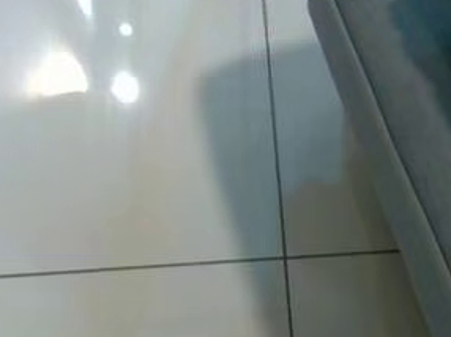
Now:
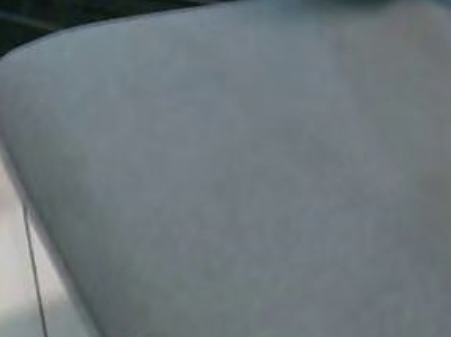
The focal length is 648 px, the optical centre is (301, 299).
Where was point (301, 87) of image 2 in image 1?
out of view
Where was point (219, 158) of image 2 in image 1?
out of view
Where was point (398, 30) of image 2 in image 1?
out of view
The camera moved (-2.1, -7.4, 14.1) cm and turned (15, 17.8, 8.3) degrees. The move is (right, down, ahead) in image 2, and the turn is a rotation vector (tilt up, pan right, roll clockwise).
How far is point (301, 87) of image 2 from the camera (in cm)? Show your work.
Same point in image 1: out of view, so can't triangulate
Depth ≈ 44.2 cm
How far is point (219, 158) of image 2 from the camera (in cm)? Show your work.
Same point in image 1: out of view, so can't triangulate
Depth ≈ 38.7 cm
